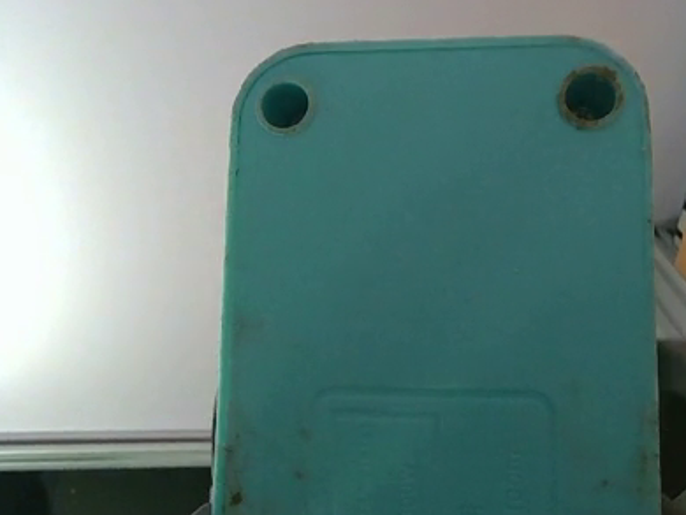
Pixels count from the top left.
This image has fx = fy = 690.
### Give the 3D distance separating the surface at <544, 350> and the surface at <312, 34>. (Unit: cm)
My estimate is 56.4 cm.

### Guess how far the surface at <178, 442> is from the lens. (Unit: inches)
Close to 32.0 in.

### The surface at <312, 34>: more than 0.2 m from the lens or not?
Yep

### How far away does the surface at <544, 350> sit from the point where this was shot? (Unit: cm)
I'd say 7.6 cm.

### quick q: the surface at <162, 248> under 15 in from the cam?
Nope

